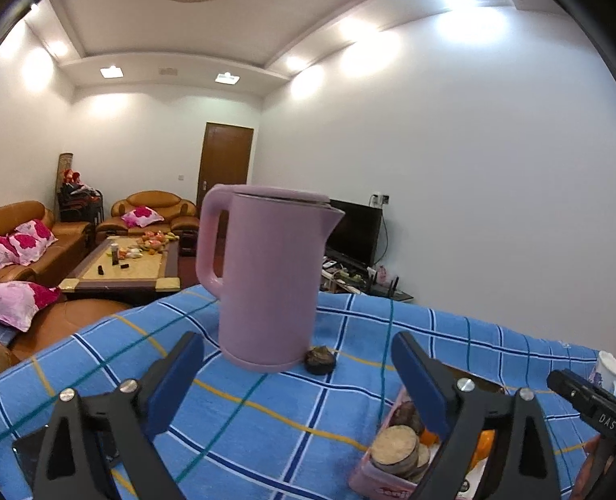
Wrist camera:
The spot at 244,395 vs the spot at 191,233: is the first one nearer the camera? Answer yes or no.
yes
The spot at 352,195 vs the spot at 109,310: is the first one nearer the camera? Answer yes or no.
no
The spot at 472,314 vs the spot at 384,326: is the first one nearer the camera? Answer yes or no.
no
